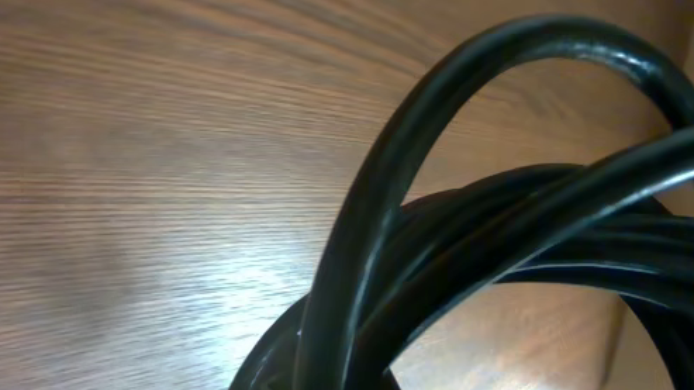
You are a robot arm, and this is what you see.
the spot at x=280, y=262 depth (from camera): 228 mm.
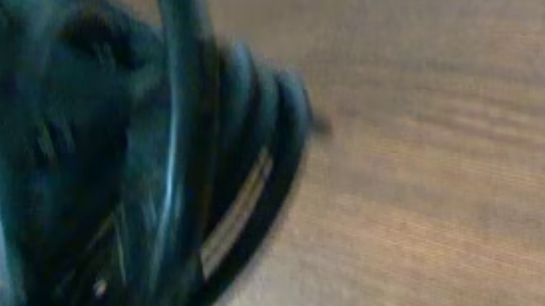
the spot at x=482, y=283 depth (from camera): 353 mm.
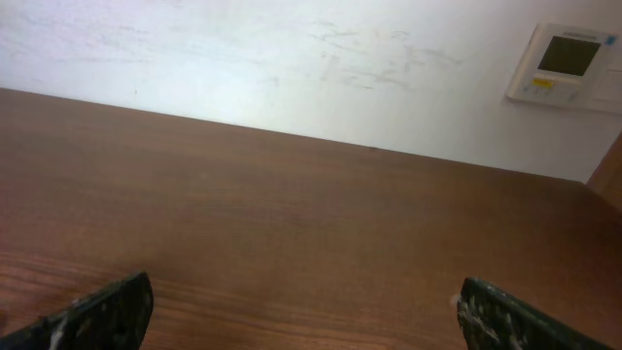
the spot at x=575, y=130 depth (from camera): 594 mm.
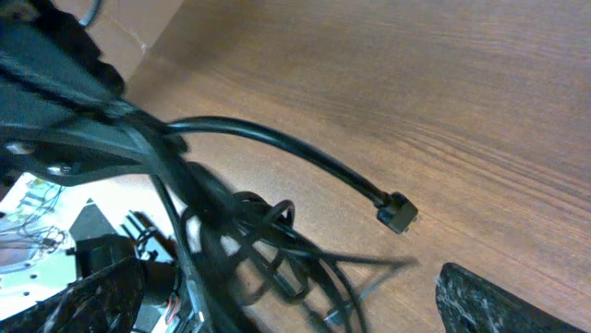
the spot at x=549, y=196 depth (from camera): 312 mm.
